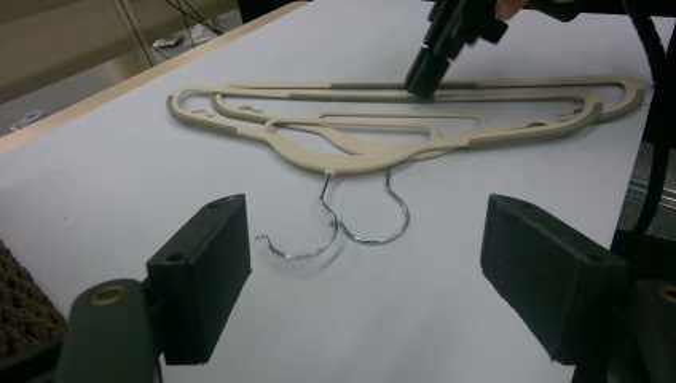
<question>The hooks @ (x=367, y=243): less than 37 cm from camera? (yes/no)</question>
<answer>yes</answer>
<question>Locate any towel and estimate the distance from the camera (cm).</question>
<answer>This photo doesn't show any towel.</answer>
<question>Say the depth of pixel (x=233, y=85). No need to be exact.</question>
<answer>approximately 40 cm</answer>
